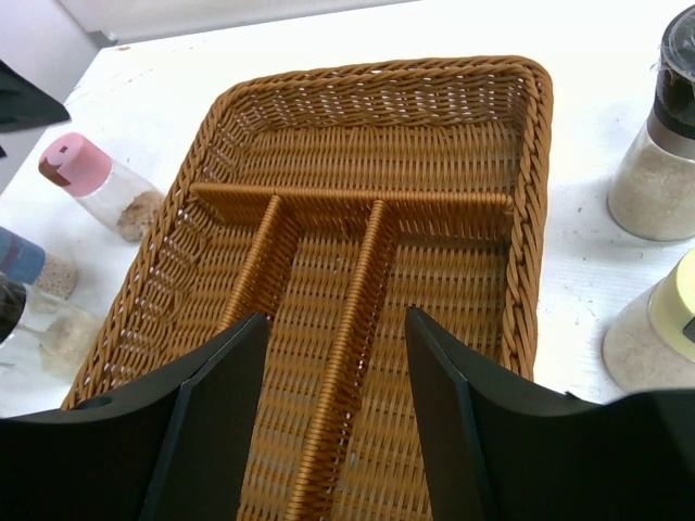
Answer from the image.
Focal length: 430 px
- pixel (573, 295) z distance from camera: 0.28 metres
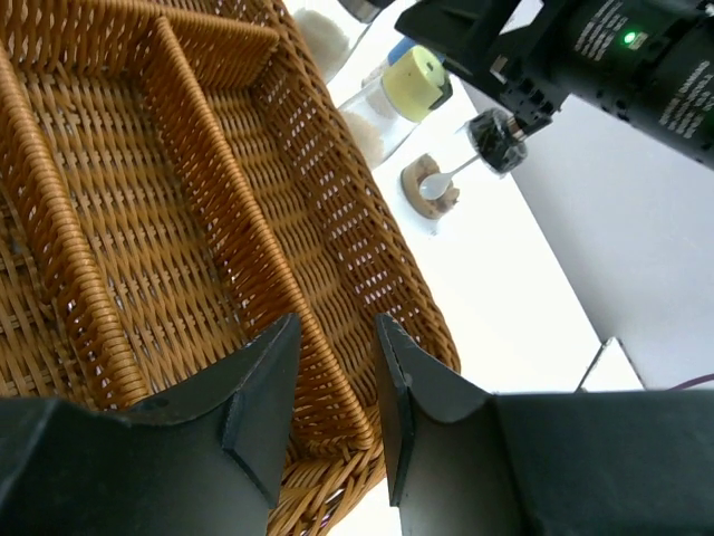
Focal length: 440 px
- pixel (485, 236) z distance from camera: 0.52 metres
